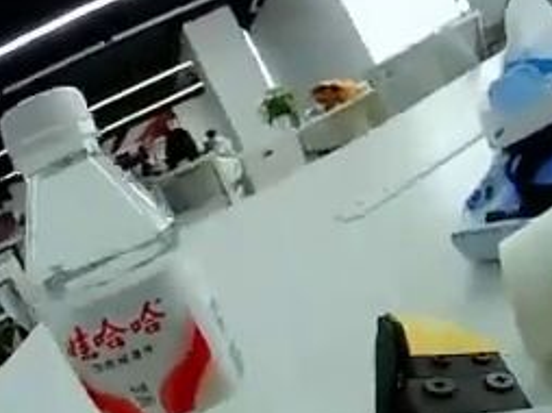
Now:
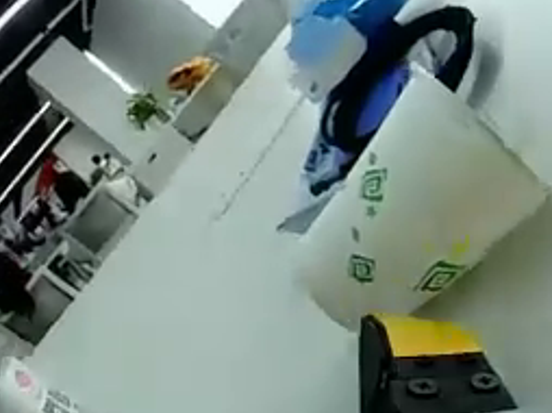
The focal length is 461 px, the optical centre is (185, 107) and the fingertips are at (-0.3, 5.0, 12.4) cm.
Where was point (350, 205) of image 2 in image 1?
out of view
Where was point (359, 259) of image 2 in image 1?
out of view
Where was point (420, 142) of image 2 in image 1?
out of view
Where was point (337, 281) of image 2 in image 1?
[542, 285]
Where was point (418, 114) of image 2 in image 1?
out of view
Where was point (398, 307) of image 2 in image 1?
out of view
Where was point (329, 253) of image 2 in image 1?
[543, 256]
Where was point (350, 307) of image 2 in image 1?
[540, 315]
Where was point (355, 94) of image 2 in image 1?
[534, 154]
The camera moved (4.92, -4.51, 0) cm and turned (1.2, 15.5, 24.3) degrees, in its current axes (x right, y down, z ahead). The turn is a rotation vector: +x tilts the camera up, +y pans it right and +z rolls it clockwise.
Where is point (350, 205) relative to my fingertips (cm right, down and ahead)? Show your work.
Same point in image 1: out of view, so can't triangulate
Depth ≈ 14.9 cm
Right of the camera ≈ 5.7 cm
Down from the camera ≈ 3.4 cm
From the fingertips = (right, down, depth) − fingertips = (5.7, 3.4, 14.9) − (-0.3, 5.0, 12.4) = (6.0, -1.6, 2.5) cm
If I closed now, would that point be between the fingertips? no
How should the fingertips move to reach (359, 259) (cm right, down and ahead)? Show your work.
Same point in image 1: out of view, so can't triangulate
Depth ≈ 13.9 cm
Right of the camera ≈ 5.8 cm
Down from the camera ≈ 5.0 cm
From the fingertips = (right, down, depth) − fingertips = (5.8, 5.0, 13.9) − (-0.3, 5.0, 12.4) = (6.1, 0.0, 1.5) cm
If I closed now, would that point be between the fingertips? no
